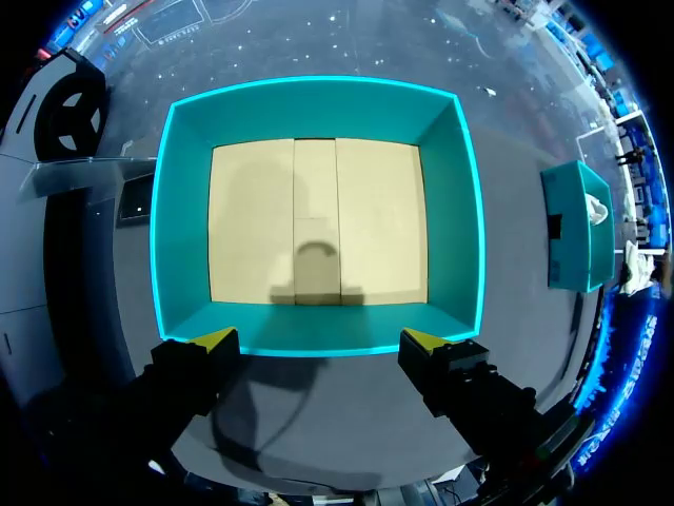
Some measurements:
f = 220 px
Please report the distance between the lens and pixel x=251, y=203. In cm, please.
32.8 centimetres
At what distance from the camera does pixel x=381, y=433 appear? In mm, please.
347 millimetres
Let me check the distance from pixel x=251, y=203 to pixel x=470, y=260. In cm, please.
31.6 centimetres
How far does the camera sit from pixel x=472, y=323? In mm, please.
213 millimetres
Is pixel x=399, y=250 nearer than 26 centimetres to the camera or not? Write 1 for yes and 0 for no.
0
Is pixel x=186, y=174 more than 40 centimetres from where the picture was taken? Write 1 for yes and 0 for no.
0
